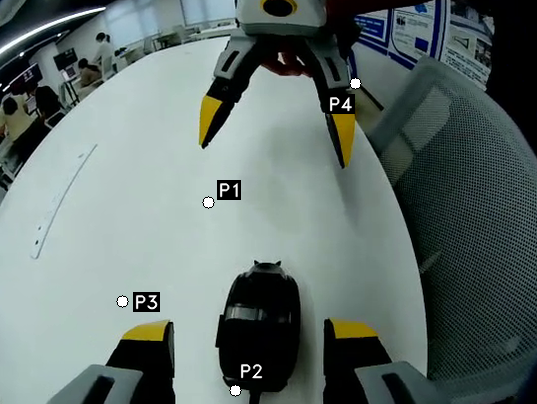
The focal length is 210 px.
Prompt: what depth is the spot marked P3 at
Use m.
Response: 0.171

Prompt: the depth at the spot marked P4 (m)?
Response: 2.512

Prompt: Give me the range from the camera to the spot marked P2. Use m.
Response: 0.126

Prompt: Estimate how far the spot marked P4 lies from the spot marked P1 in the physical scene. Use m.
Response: 3.154

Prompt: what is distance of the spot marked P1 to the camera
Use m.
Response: 0.250

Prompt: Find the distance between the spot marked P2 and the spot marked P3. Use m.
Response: 0.152

